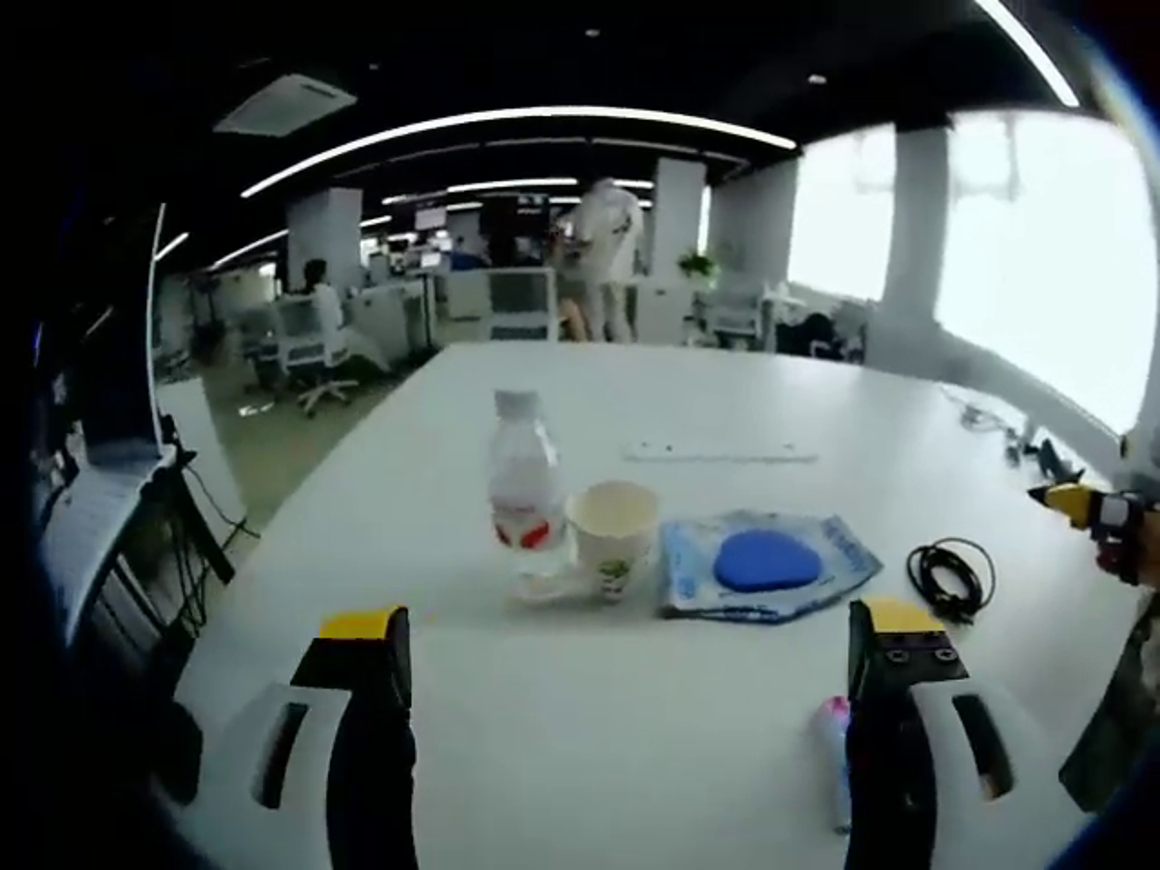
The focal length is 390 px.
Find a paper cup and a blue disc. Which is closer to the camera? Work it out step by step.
Paper cup: at (613, 515), depth ≈ 28.9 cm
Blue disc: at (758, 560), depth ≈ 33.0 cm
Compare the depths: 28.9 < 33.0
Closer to the camera: paper cup
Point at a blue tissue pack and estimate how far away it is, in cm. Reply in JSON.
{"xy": [695, 593], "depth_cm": 30.2}
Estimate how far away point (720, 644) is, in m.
0.264
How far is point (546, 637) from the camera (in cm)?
26.6
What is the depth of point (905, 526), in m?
0.387
